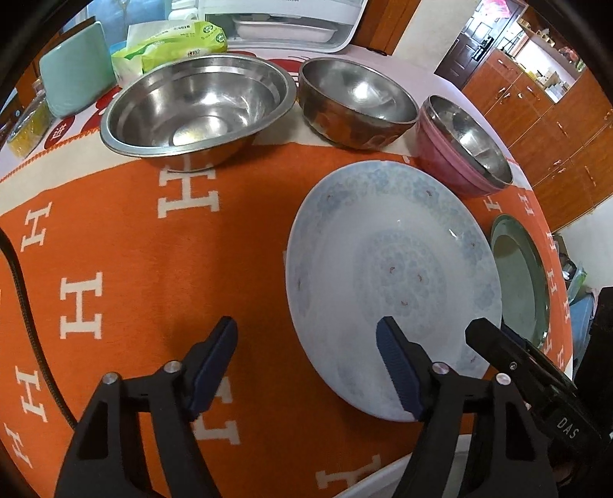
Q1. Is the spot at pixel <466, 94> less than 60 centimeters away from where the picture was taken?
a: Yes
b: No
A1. b

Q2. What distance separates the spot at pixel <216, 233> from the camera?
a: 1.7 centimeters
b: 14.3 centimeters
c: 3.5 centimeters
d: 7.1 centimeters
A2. b

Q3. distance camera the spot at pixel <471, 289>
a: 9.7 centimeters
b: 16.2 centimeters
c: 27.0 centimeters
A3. b

